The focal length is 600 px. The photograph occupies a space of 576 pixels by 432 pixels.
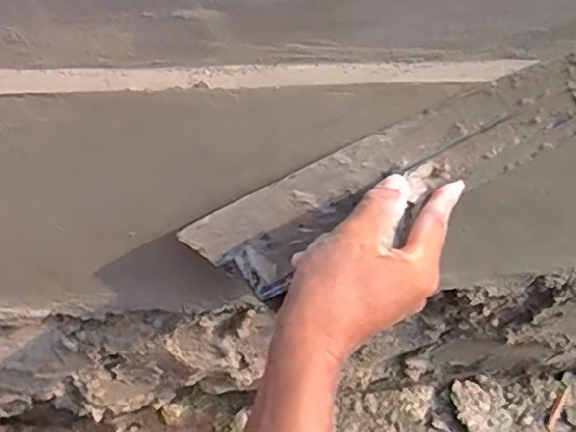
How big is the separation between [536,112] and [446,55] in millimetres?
65

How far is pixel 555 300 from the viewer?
1.772 ft

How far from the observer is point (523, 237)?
46.9cm

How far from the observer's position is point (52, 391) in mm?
678

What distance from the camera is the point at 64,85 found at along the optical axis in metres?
0.334

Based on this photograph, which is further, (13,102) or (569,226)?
(569,226)

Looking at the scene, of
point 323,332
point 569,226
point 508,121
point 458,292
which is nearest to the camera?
point 323,332

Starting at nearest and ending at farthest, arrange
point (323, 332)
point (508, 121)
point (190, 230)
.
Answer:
point (323, 332), point (508, 121), point (190, 230)

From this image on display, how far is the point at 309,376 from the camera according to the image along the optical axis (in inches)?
12.42

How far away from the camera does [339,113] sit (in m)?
0.353

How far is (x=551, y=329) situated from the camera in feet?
1.965

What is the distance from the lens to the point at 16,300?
1.650ft

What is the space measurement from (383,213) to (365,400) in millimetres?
590

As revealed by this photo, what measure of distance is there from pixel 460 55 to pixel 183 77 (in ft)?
0.517

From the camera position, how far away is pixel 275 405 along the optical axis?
1.029ft

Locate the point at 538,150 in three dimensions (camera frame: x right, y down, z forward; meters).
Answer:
(0.159, -0.042, 0.377)

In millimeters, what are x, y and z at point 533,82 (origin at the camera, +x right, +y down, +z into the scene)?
(140, -76, 336)

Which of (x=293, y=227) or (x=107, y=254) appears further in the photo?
(x=107, y=254)

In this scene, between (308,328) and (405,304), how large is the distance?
59mm

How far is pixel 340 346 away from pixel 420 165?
0.415 ft

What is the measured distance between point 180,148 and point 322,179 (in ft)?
0.297

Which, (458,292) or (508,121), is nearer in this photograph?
(508,121)

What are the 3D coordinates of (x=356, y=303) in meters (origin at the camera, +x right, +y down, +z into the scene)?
(0.038, 0.048, 0.329)
